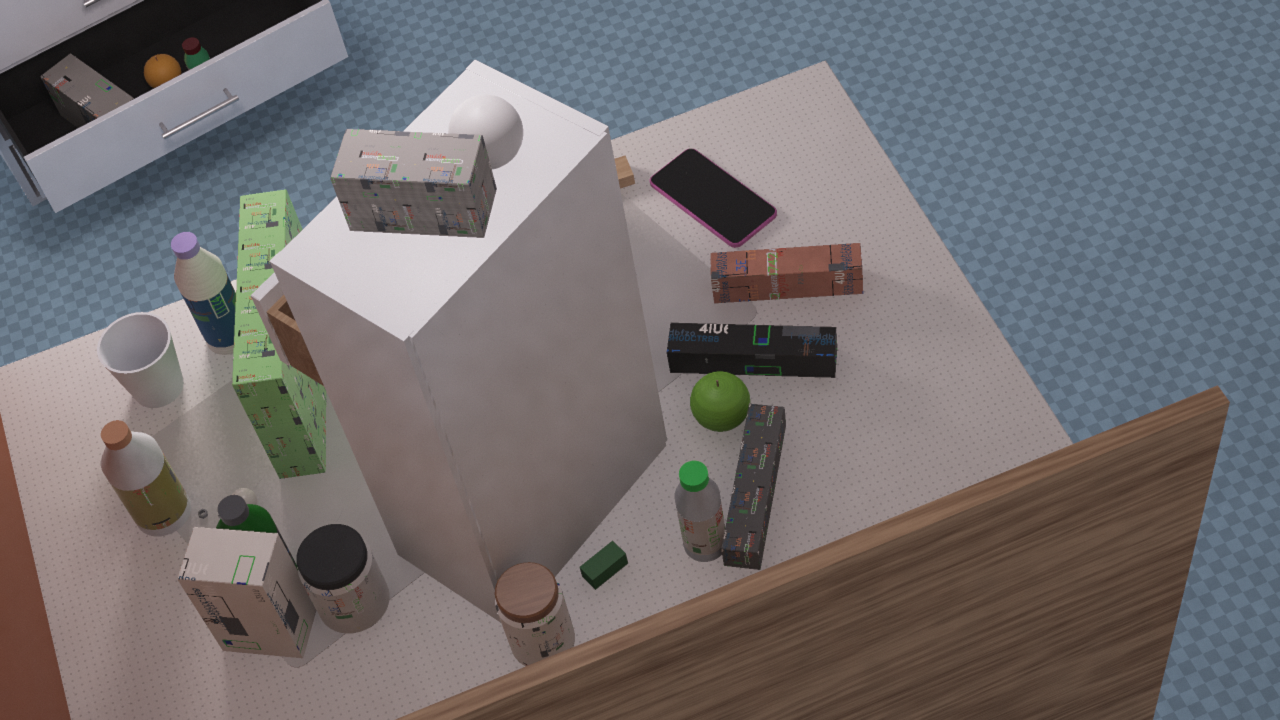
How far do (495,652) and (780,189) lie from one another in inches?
27.21

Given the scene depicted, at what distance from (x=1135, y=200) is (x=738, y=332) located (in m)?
1.342

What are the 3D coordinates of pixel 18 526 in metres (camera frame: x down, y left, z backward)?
(0.186, 0.696, -2.156)

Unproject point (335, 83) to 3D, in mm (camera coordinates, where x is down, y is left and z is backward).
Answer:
(-526, 579, -3664)

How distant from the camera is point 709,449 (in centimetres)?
215.2

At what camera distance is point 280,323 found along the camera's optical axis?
1871mm

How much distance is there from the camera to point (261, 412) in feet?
6.840

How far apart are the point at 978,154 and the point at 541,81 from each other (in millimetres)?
826

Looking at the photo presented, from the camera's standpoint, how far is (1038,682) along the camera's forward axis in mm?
2017

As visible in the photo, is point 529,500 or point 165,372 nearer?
point 529,500

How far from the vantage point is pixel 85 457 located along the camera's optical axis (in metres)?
2.244

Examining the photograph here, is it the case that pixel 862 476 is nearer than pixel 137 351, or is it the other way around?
pixel 862 476

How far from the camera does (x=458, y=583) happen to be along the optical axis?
2.049 m

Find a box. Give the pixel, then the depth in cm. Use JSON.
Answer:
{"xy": [414, 183], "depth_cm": 163.3}

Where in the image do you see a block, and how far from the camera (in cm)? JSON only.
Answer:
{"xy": [604, 565], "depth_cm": 205.6}

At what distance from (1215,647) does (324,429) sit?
4.508 feet

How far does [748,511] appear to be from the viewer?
2.057 m

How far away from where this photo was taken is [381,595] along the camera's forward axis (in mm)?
2051

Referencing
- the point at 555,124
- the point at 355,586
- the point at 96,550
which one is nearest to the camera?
the point at 555,124
